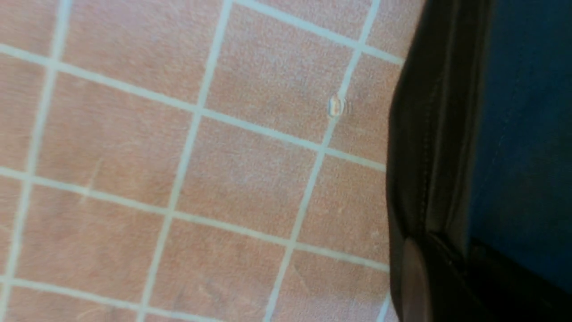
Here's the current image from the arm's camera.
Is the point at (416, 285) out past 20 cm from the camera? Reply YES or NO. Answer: NO.
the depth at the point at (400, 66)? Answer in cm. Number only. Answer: 14.9
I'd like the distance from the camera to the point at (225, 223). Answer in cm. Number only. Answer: 15.2
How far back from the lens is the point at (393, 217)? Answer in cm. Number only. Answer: 16.0
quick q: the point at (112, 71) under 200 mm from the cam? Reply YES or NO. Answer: YES.
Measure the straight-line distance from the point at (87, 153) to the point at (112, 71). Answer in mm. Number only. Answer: 29
